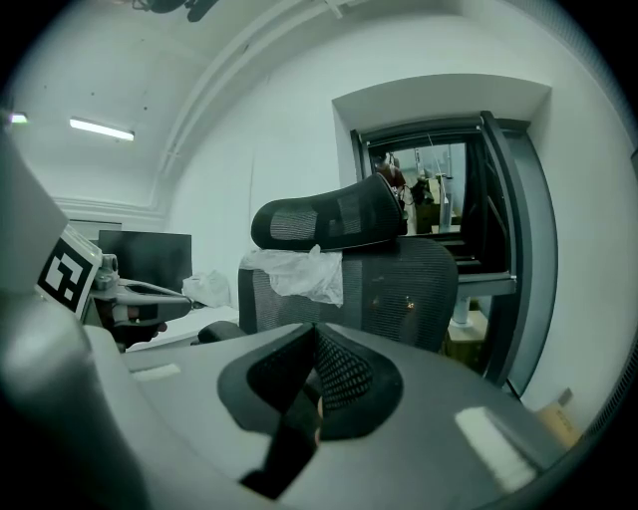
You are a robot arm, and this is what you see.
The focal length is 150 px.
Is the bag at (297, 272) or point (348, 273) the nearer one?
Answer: That's point (348, 273).
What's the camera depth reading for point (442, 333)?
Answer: I'd say 17.7 centimetres.
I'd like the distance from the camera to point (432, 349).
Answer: Around 17.8 centimetres.
